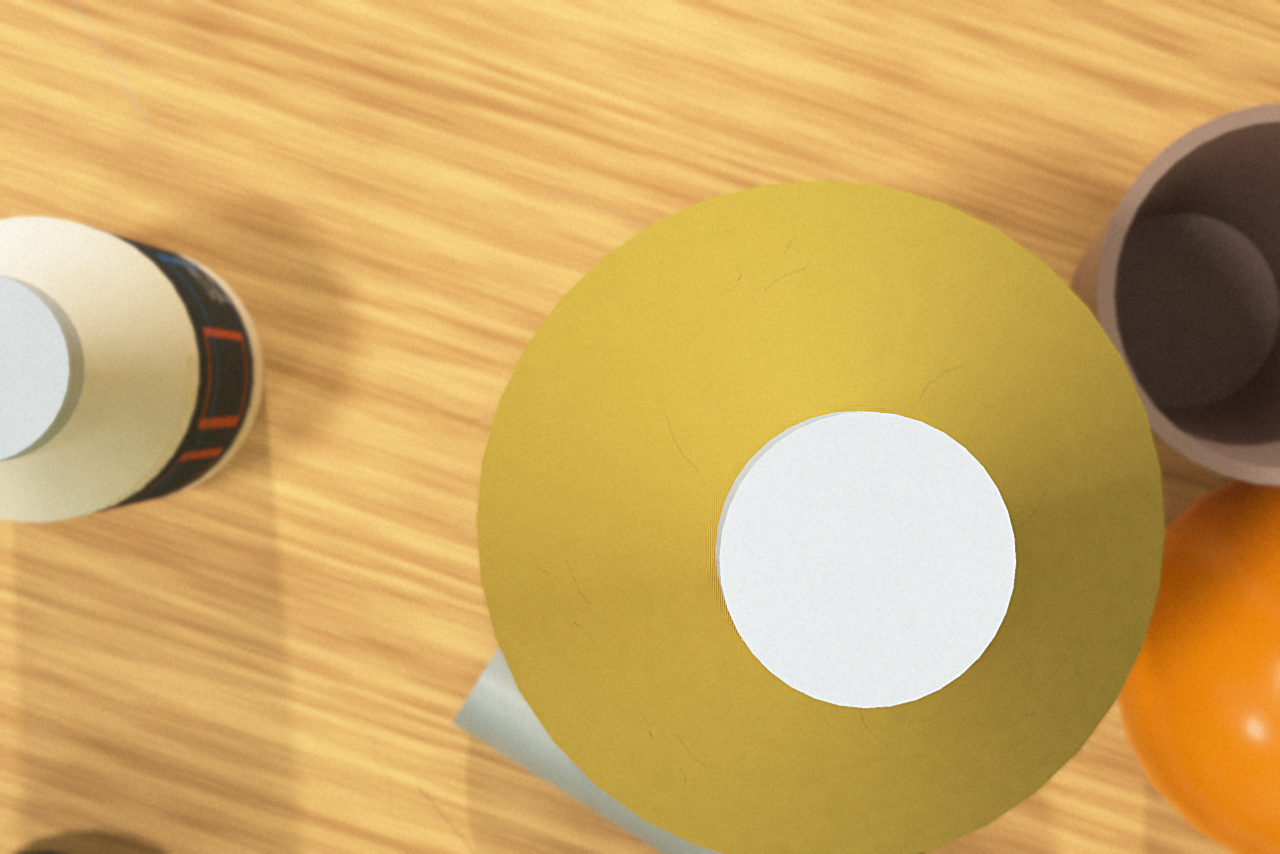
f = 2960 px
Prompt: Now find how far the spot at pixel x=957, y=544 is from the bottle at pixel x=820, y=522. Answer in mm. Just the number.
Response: 14

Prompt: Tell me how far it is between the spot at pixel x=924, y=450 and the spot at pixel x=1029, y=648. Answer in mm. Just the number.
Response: 53

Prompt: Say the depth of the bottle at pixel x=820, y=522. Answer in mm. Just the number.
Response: 299

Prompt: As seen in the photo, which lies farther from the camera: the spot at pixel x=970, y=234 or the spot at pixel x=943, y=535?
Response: spot at pixel x=970, y=234

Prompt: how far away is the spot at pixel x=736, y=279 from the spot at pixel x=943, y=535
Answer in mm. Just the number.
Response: 66

